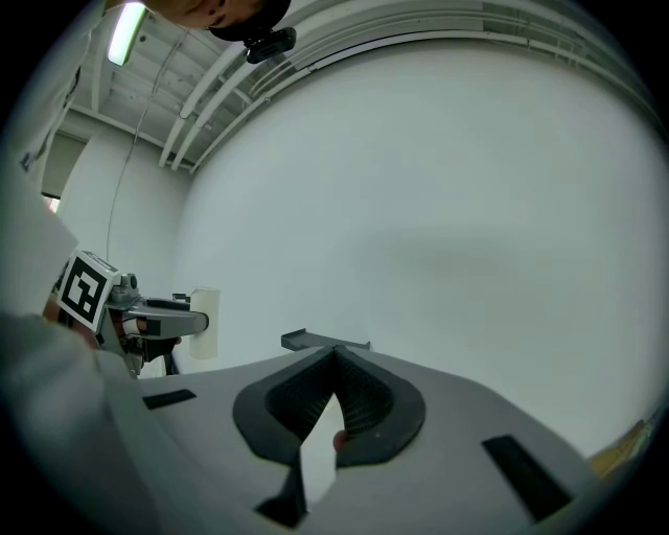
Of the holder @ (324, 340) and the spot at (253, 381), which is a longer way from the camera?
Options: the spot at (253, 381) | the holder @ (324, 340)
the holder @ (324, 340)
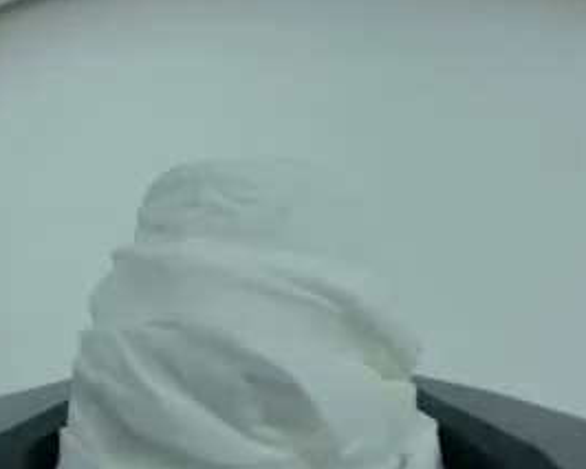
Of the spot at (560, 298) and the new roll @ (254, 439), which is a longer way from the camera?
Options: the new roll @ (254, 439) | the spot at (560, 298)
the spot at (560, 298)
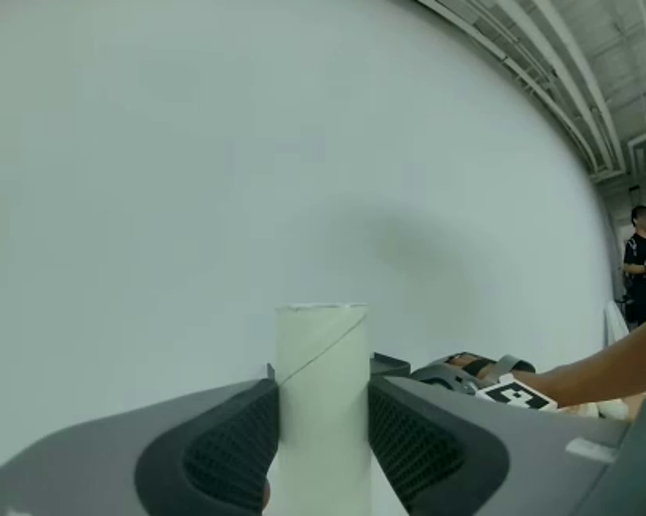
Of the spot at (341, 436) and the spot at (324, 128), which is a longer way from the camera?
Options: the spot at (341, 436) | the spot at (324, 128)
the spot at (324, 128)
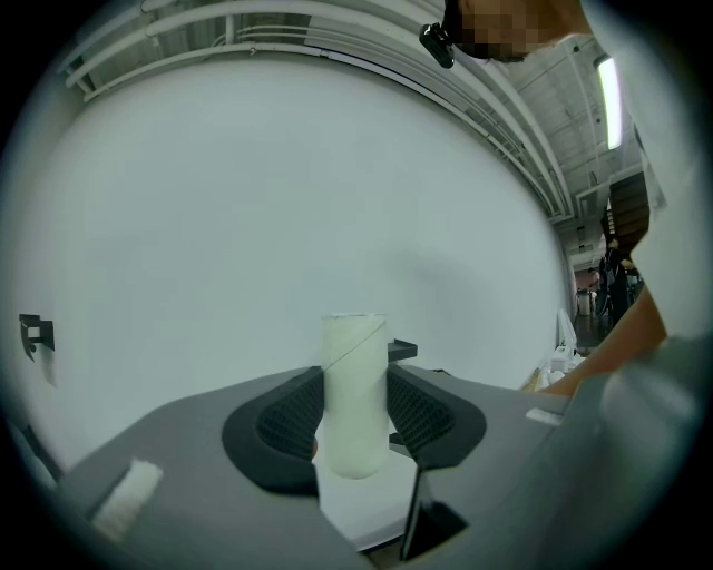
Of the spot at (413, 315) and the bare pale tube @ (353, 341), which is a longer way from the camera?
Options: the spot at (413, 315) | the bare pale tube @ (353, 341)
the spot at (413, 315)
